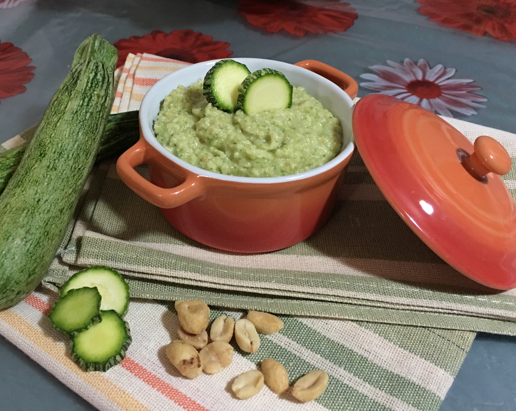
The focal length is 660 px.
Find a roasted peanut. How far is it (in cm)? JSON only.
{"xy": [265, 321], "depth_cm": 28.1}
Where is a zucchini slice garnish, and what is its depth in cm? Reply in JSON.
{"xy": [103, 286], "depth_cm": 28.0}
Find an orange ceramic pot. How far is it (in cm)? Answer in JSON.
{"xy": [242, 196], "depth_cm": 27.8}
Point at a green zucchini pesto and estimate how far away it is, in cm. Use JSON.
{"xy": [248, 135], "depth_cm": 28.9}
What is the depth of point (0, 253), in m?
0.267
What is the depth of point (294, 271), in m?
0.300
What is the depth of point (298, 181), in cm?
27.4
